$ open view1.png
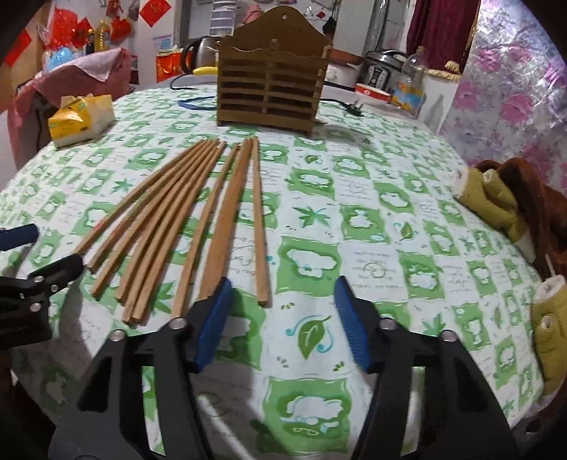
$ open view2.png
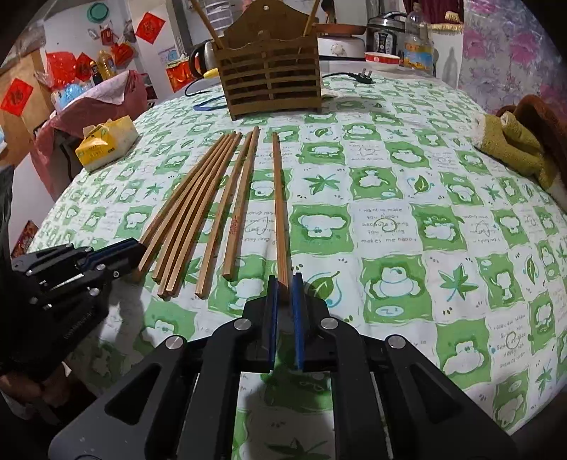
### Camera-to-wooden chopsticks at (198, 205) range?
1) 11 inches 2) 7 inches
2) 7 inches

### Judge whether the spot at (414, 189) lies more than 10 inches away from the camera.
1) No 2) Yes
1) No

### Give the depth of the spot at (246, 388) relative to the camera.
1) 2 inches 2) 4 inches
2) 4 inches

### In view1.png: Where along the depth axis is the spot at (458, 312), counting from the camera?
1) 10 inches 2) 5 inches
2) 5 inches

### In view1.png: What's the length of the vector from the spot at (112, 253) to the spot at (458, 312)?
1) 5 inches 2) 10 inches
2) 10 inches

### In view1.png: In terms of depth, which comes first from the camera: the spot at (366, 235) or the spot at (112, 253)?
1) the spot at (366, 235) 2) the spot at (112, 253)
2) the spot at (112, 253)

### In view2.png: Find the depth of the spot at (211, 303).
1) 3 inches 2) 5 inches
2) 5 inches

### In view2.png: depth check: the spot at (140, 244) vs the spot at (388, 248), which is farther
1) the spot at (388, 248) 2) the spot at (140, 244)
2) the spot at (140, 244)

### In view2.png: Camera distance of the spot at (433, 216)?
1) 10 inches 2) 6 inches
2) 6 inches

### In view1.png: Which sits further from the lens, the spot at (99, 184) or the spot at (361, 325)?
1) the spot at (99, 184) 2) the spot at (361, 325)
1) the spot at (99, 184)

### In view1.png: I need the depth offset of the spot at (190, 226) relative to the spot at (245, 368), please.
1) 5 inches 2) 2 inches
2) 2 inches

